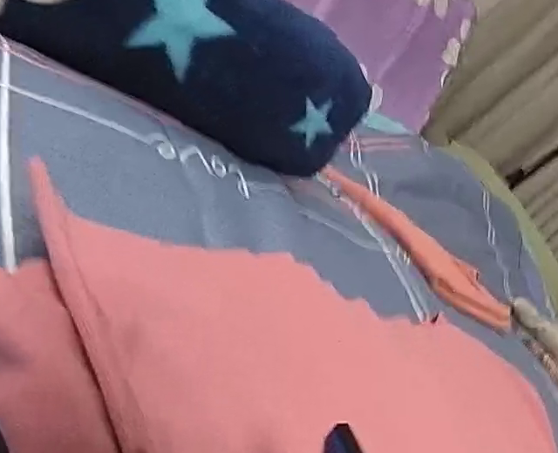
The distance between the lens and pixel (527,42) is 60.2 in.
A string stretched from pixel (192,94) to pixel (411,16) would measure 44.0 in.
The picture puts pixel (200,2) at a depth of 10.3 in.
